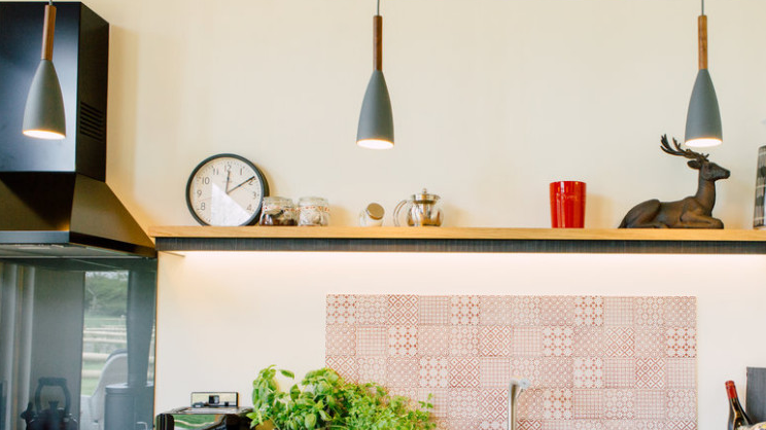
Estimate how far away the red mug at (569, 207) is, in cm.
232.0
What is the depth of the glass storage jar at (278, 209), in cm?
233.0
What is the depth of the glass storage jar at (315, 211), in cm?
234.4
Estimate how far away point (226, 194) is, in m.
2.46
